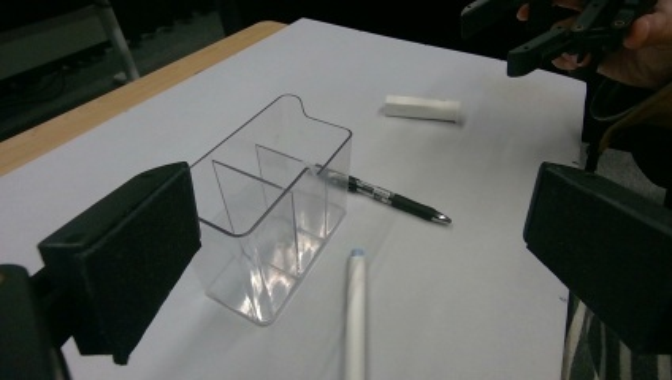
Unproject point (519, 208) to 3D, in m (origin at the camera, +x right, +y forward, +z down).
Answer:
(0.171, 0.321, 0.017)

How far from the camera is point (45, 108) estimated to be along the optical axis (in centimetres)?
161.1

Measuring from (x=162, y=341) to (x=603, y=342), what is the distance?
0.330 meters

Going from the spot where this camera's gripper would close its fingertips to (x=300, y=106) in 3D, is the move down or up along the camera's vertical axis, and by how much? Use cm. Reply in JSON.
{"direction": "up", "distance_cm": 6.6}

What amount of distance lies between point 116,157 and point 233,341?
25.2 cm

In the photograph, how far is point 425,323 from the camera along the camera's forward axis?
241 mm

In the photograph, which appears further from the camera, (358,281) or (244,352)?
(358,281)

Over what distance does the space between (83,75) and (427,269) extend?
2240 mm

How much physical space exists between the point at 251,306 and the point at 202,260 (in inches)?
1.72

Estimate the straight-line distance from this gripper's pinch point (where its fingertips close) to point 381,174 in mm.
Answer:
243

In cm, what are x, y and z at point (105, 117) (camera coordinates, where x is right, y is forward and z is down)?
(-30.3, 44.9, -9.5)

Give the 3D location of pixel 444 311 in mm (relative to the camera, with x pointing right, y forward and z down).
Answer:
(78, 248, 87)

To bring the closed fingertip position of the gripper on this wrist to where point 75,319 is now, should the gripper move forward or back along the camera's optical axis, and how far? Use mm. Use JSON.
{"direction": "back", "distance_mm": 55}

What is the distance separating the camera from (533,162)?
1.203ft

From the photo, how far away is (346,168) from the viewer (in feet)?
0.876

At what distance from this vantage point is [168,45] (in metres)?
2.115

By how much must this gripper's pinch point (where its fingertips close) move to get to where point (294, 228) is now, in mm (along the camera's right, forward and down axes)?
(-36, 102, 22)

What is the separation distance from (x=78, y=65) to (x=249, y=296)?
90.68 inches

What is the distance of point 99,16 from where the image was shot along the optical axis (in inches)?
58.52

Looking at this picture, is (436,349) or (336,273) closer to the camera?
(436,349)

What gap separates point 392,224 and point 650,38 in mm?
242

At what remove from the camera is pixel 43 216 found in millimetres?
305

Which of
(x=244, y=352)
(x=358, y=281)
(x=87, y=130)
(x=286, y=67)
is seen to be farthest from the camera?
(x=286, y=67)

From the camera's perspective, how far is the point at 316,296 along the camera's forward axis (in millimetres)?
255

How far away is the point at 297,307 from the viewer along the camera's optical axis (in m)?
0.248

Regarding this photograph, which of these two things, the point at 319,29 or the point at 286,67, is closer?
the point at 286,67

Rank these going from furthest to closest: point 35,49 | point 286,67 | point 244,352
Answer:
point 35,49 → point 286,67 → point 244,352
